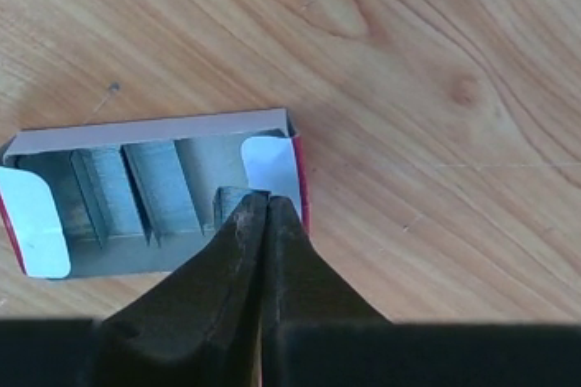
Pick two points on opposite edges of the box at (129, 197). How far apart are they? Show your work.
Actual size: about 7.4 cm
Endpoints: (0, 209), (305, 182)
Size in pixels = sqrt((305 - 0)^2 + (209 - 182)^2) = 306 px
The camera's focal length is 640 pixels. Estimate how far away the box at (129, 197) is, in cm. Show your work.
Distance = focal length * actual size / size in pixels = 640 * 7.4 / 306 = 15.5 cm
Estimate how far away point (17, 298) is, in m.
0.189
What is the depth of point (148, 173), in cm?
16.3
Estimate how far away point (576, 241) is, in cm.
19.5
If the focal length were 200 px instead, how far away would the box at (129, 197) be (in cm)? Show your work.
Distance = focal length * actual size / size in pixels = 200 * 7.4 / 306 = 4.8 cm
